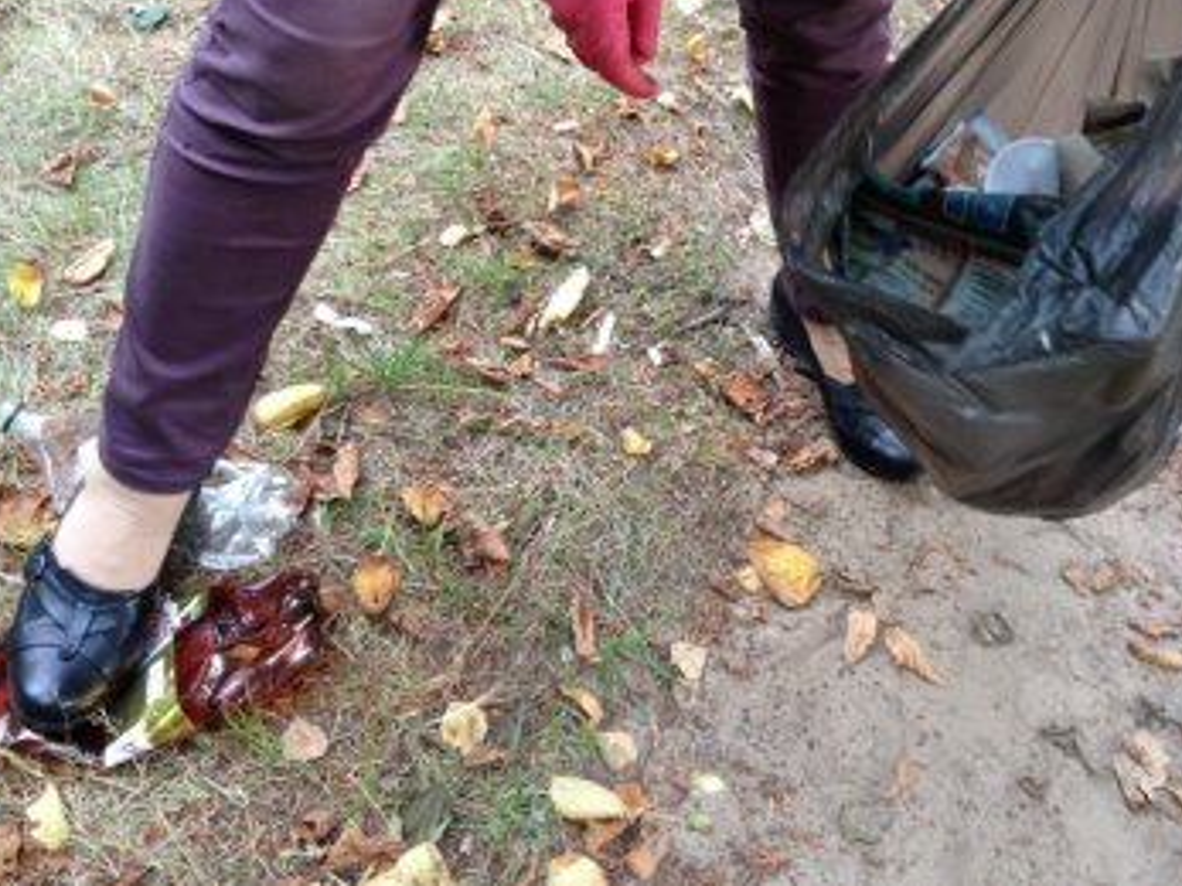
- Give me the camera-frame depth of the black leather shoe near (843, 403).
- 211.3 centimeters.
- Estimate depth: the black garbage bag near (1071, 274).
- 159.6 centimeters.
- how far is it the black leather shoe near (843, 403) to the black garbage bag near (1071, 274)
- 55.0 centimeters.
